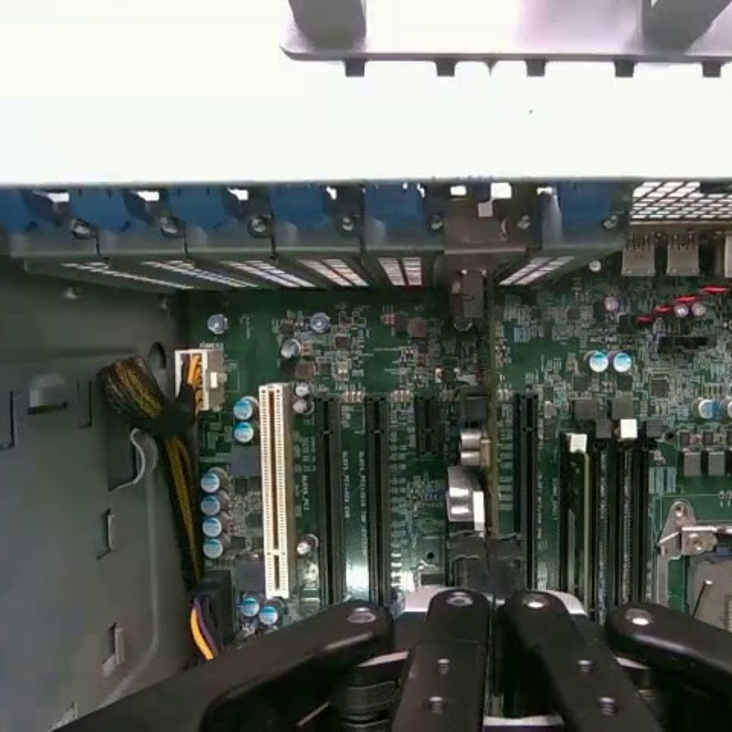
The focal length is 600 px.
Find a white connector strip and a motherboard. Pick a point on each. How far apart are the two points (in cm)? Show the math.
White connector strip: at (275, 441), depth ≈ 23.7 cm
Motherboard: at (668, 458), depth ≈ 25.4 cm
Difference across the image ≈ 16.2 cm
Depth difference = 25.4 − 23.7 = 1.7 cm
Distance = √(difference across the image² + depth difference²) = √(16.2² + 1.7²) = 16.3 cm
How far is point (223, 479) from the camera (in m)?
0.245
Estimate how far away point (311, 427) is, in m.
0.248
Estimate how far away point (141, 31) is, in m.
0.253
